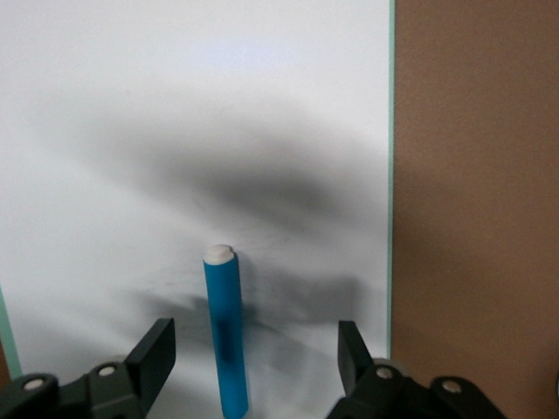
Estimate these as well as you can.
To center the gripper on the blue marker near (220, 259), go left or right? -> left
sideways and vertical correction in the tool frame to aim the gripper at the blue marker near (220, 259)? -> left 2.0 cm, up 3.5 cm
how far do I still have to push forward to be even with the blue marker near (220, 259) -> around 0.9 cm
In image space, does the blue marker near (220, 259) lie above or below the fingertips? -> above
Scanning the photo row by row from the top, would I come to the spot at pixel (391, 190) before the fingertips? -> yes
